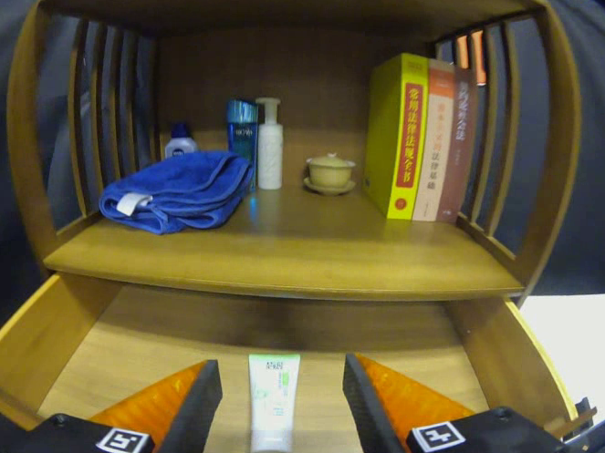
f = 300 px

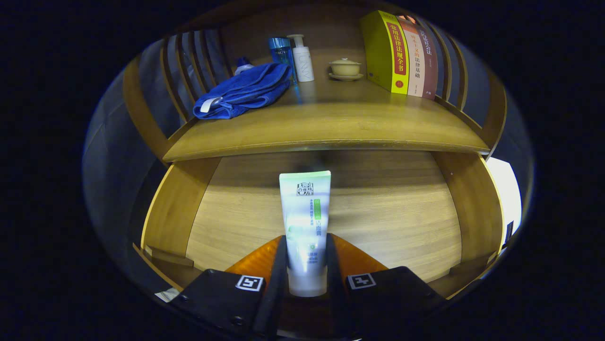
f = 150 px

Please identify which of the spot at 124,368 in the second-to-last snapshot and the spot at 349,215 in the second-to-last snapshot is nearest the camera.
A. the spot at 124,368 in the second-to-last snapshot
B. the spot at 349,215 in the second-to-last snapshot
A
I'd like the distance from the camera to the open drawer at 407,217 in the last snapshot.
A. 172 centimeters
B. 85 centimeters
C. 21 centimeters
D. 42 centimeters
C
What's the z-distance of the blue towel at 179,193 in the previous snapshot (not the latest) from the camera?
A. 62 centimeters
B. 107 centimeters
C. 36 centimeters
C
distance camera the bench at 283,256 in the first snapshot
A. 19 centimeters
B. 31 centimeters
B
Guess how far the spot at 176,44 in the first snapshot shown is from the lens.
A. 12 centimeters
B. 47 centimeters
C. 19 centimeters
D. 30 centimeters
B
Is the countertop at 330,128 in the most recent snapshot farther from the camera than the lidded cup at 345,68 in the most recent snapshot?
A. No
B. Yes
A
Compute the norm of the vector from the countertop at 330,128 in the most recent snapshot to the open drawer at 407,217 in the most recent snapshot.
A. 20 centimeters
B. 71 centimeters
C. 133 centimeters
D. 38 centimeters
A
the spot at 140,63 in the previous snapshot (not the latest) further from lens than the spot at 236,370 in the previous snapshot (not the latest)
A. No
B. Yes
B
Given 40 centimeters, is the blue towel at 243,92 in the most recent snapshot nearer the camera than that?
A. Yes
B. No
A
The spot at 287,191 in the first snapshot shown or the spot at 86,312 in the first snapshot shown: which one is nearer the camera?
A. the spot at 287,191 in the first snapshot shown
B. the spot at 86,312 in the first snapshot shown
B
